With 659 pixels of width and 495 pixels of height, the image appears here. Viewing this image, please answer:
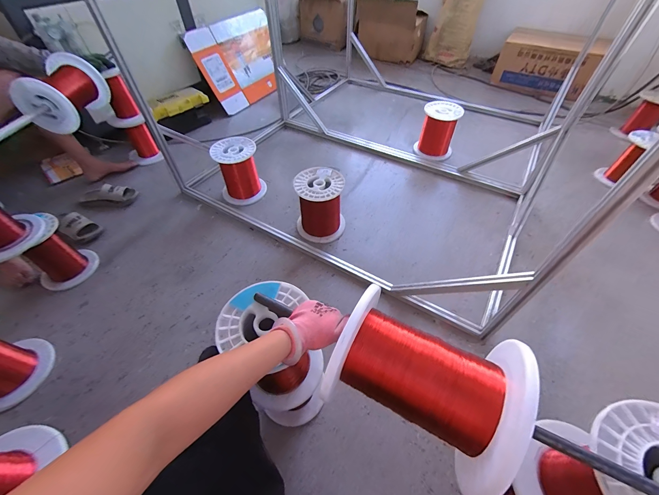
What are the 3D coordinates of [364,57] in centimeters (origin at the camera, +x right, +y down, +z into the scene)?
(25.5, -139.8, 210.5)

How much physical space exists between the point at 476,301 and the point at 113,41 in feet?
5.20

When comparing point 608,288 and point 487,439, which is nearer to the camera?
point 487,439

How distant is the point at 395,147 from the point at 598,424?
1.52 meters

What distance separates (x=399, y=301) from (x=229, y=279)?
2.110ft

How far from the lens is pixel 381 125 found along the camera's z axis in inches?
72.83

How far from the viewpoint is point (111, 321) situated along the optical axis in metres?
0.99

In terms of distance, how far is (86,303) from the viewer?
40.23 inches

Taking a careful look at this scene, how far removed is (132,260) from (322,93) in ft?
5.47

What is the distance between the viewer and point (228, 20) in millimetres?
1861

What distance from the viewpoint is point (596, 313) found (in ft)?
3.19

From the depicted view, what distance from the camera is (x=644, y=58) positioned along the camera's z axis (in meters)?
1.58

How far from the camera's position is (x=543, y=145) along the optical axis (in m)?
1.43

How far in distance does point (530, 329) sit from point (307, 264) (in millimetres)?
805

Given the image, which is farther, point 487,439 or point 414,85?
point 414,85

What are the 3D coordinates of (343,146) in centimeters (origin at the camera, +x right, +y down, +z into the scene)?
(8.2, -57.2, 162.4)

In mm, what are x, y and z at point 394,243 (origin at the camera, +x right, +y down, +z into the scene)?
(278, -16, 1220)

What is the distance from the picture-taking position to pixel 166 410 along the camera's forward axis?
27.8cm

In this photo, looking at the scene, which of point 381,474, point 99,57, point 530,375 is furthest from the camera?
point 99,57

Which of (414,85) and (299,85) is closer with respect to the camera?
(299,85)

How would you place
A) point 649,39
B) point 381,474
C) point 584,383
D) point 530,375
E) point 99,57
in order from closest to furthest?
point 530,375
point 381,474
point 584,383
point 99,57
point 649,39

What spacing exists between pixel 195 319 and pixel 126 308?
26.0 centimetres

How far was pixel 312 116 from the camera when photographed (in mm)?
1768
